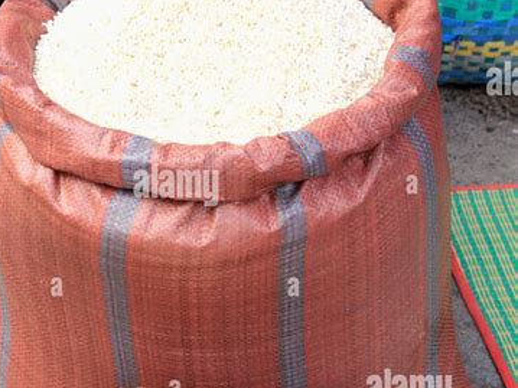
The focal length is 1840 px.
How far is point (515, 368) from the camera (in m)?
2.398
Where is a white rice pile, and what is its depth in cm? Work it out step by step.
Position in the image: (211, 51)
Edges: (35, 59), (393, 39)
Apparent size = √((393 - 35)² + (59 - 39)²) = 359 px
Real size ≈ 38.4 cm
Distance = focal length · real size / apparent size = 1840 · 38.4 / 359 = 196.8 cm
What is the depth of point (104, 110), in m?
1.934
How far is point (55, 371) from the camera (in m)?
2.063
